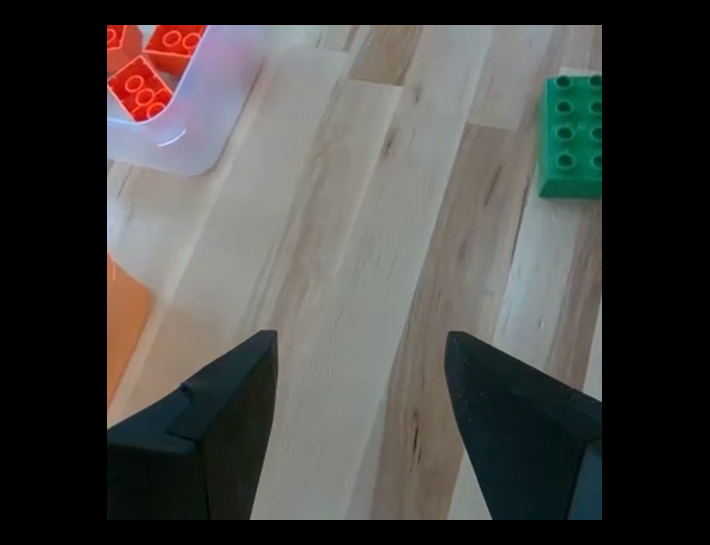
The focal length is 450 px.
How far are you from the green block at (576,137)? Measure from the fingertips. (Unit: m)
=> Roughly 0.186 m.
